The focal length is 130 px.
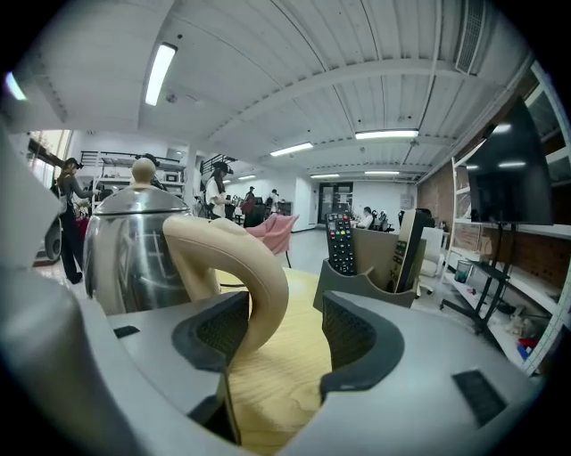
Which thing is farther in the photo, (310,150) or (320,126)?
(310,150)

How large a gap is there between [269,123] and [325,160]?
268.5cm

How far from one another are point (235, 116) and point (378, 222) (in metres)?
5.259

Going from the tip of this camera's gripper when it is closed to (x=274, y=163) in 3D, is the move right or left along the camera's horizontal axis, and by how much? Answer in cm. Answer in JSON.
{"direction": "left", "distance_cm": 34.8}

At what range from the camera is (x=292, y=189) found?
483.8 cm

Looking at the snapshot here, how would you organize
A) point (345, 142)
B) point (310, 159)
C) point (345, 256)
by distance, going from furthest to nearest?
1. point (310, 159)
2. point (345, 142)
3. point (345, 256)

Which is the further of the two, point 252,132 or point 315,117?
point 252,132

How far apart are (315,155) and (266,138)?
1776 mm

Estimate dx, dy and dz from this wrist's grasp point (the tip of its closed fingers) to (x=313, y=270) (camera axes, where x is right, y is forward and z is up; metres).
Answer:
(0.517, 2.081, -0.721)

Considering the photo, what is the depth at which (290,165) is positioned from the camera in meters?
4.936

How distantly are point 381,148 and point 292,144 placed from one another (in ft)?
8.649

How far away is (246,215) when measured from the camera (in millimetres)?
2931

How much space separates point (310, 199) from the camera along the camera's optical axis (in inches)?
205.83

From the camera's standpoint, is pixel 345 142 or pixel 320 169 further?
pixel 320 169

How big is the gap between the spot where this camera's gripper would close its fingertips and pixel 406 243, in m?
0.181

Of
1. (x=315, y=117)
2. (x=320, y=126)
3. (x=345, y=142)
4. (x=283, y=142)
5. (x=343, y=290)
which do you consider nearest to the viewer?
(x=343, y=290)

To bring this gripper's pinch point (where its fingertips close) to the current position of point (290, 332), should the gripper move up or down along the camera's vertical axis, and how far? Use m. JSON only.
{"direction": "down", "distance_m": 0.120}

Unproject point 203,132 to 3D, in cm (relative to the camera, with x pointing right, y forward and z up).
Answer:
(-209.9, 282.2, 244.8)

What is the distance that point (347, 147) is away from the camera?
3371mm

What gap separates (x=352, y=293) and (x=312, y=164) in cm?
542.6

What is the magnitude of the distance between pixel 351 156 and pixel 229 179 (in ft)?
15.555

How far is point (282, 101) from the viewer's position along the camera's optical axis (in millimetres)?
1773

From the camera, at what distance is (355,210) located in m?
4.731

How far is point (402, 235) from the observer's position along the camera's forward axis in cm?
16.1

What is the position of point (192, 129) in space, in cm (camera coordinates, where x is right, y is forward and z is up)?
(-232.3, 260.2, 243.4)

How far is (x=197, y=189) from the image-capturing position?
4.770 metres

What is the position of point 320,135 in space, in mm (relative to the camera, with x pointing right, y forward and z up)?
(962, 3044, 2312)
